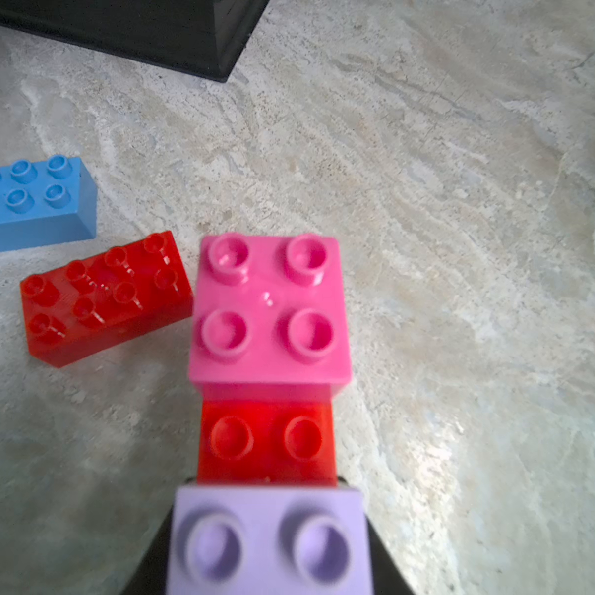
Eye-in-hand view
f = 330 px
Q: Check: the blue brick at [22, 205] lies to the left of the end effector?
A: yes
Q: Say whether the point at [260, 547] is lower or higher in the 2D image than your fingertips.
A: lower
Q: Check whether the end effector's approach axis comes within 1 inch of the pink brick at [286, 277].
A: no
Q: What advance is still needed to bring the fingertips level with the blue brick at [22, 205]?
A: 8.3 centimetres
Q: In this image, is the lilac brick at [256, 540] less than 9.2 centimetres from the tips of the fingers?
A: yes
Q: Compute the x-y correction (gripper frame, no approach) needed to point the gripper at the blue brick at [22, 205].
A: left 10.3 centimetres and up 5.8 centimetres
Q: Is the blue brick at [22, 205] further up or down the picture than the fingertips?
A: up
